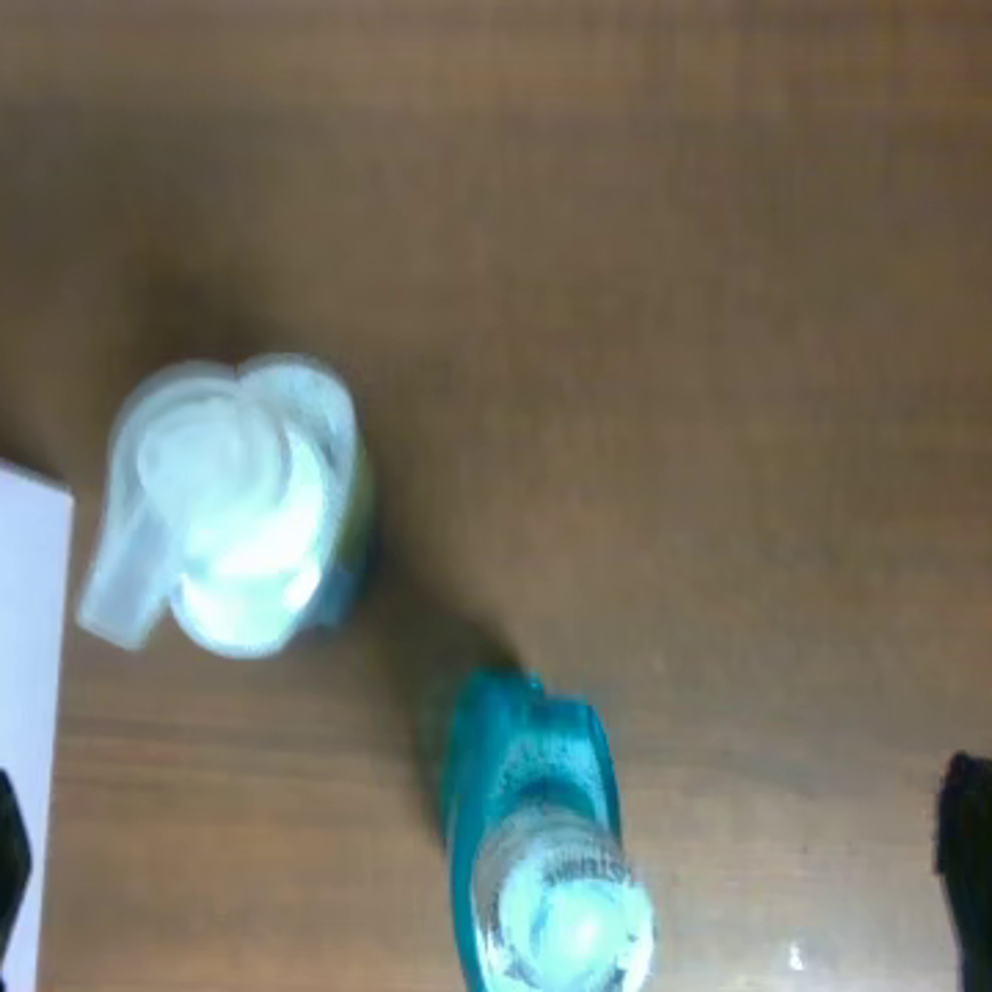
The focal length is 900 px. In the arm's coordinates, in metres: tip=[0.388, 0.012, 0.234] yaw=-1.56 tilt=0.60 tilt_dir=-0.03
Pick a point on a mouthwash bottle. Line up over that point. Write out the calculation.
Mouthwash bottle: pixel (555, 935)
Where the gripper would land: (430, 699)
Offset right in the picture ≈ 0.021 m
Offset up in the picture ≈ -0.031 m
Picture right, in the arm's axes = (cos(yaw), sin(yaw)) = (cos(-1.56), sin(-1.56)) = (0.011, -1.000)
Picture up, in the arm's axes = (-sin(yaw), cos(yaw)) = (1.000, 0.011)
Move = offset right × picture right + offset up × picture up = 0.021 × (0.011, -1.000) + (-0.031) × (1.000, 0.011) = (-0.031, -0.021) m
New position = tip + move = (0.388, 0.012) + (-0.031, -0.021) = (0.357, -0.009) m
Length of the move = √((-0.031)² + (-0.021)²) = 0.037 m
Already lined up (within 0.02 m)? 0.037 ≥ 0.02, so no
